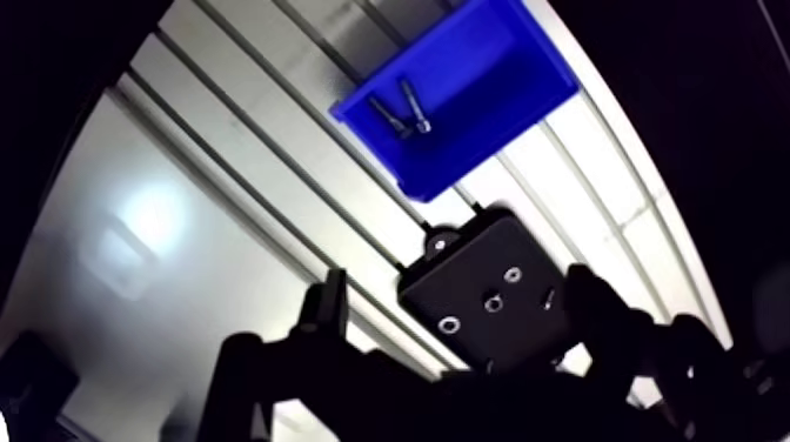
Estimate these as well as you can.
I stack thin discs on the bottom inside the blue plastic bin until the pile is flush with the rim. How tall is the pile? 7.2 centimetres
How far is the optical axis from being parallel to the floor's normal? 24°
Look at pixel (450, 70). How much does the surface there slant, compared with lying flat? 3°
